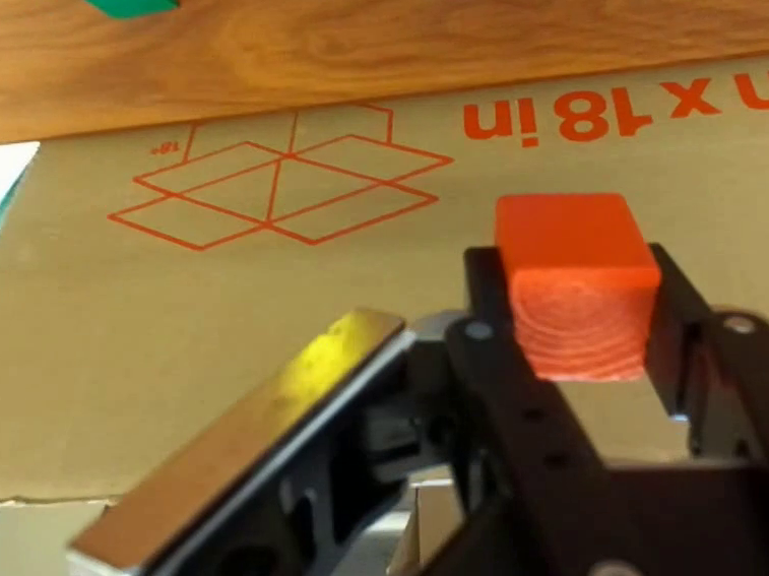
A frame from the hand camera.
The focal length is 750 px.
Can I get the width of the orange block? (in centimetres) 3.0
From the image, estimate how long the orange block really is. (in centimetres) 4.2
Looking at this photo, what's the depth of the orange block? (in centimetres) 14.9
